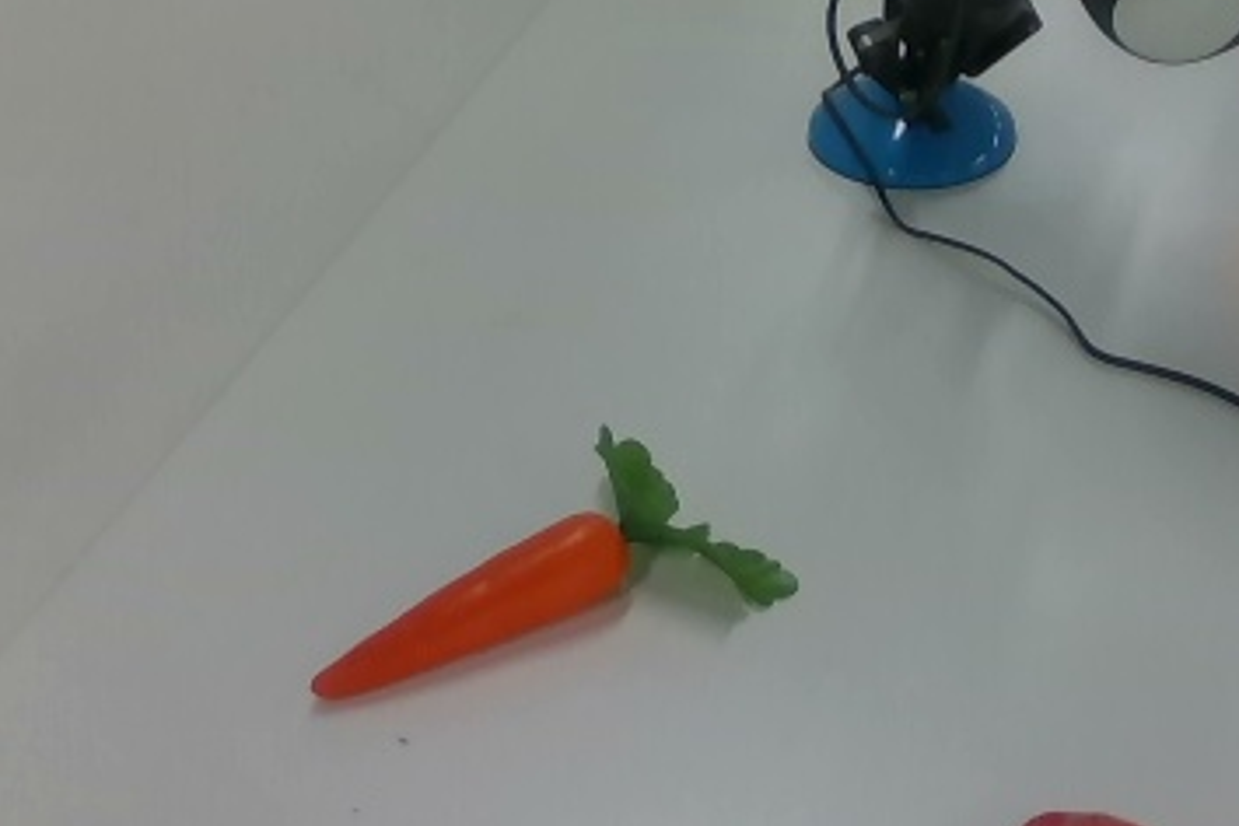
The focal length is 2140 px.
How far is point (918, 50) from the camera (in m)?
1.313
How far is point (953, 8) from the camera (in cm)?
125.0
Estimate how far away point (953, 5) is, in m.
1.247
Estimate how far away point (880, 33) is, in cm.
129.8
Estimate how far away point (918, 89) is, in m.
1.353
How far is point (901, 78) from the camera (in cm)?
133.4
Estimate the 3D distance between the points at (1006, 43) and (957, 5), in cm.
10.4
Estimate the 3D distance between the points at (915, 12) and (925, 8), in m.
0.010
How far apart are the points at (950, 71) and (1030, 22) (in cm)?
5.8
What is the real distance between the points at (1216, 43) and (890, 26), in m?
0.252
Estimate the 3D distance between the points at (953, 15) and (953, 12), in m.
0.003
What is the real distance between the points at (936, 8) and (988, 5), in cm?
3.2
